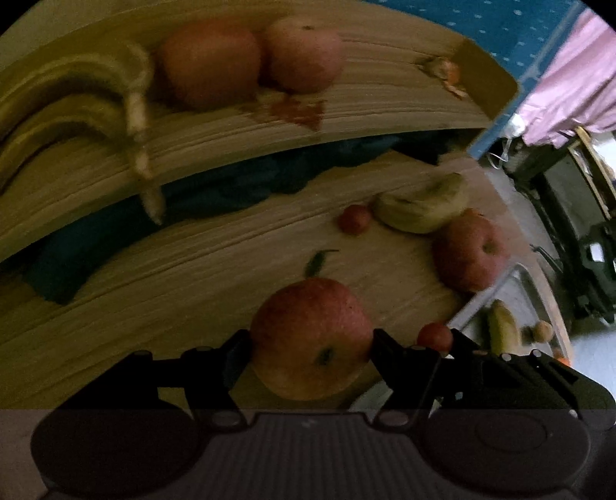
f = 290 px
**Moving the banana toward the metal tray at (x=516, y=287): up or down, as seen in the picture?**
down

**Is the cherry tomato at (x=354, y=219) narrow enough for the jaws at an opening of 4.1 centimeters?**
yes

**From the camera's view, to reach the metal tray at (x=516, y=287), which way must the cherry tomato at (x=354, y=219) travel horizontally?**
right

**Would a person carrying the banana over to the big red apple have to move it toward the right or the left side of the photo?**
left

